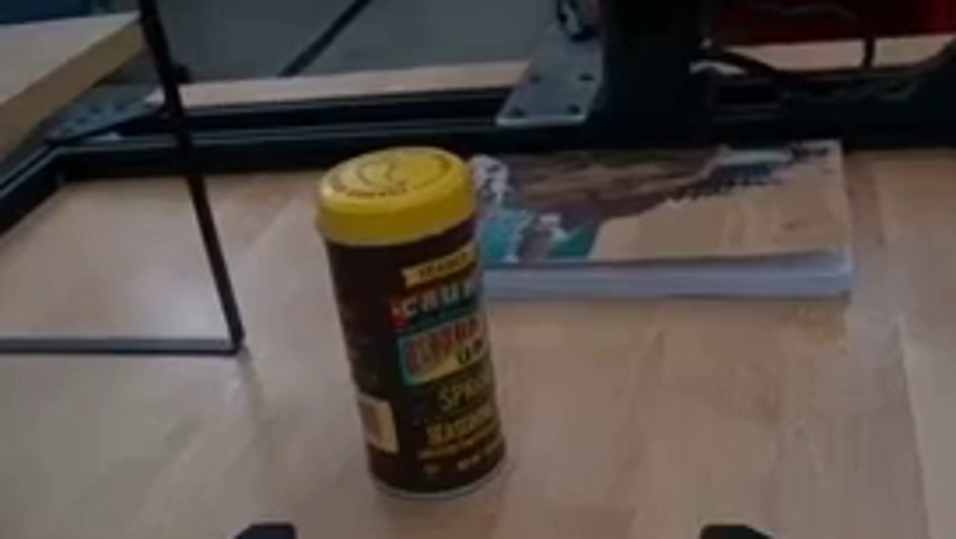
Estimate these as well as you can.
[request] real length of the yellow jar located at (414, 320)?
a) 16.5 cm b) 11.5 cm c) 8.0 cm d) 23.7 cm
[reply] b) 11.5 cm
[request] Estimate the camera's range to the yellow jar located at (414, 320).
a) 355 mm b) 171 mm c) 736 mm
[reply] a) 355 mm
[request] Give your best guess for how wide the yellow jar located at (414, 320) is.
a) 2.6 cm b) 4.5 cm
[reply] b) 4.5 cm
